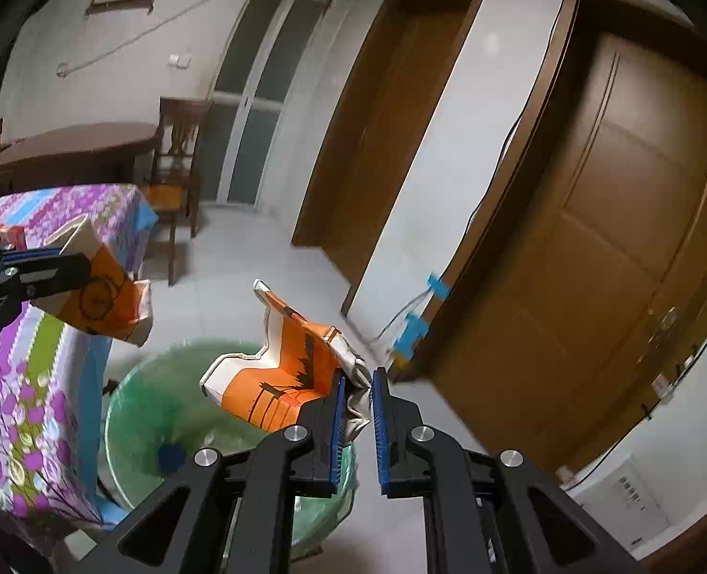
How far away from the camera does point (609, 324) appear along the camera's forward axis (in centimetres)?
74.5

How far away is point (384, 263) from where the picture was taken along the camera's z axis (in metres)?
1.429

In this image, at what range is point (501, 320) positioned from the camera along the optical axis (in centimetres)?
113.2

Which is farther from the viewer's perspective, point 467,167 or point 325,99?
point 325,99

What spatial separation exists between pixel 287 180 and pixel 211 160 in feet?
2.375

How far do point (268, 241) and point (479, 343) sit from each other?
1719 mm

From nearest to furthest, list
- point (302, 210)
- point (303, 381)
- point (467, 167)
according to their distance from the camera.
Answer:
point (303, 381)
point (467, 167)
point (302, 210)

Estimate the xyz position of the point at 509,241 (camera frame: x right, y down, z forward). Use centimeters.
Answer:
(66.4, -20.2, 110.9)

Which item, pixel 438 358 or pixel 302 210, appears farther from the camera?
pixel 302 210

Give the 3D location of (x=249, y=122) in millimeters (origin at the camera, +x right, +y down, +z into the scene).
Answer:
(-895, -1431, 2112)

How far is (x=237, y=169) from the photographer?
233.3 cm

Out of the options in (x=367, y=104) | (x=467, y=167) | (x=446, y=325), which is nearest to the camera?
(x=467, y=167)

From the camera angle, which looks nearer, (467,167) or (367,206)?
(467,167)

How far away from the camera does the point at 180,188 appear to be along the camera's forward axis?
1.429 m

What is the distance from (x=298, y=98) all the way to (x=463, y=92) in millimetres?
1681

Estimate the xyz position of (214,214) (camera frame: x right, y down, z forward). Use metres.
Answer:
(-1.230, -0.658, 2.335)

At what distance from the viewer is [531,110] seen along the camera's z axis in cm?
76.9

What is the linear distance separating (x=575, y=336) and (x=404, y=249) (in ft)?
2.736

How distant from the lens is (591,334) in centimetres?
80.3

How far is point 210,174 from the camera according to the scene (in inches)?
87.55

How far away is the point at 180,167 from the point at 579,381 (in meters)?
2.854

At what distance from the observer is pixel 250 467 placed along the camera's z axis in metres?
0.060

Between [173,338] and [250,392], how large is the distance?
4.302 feet
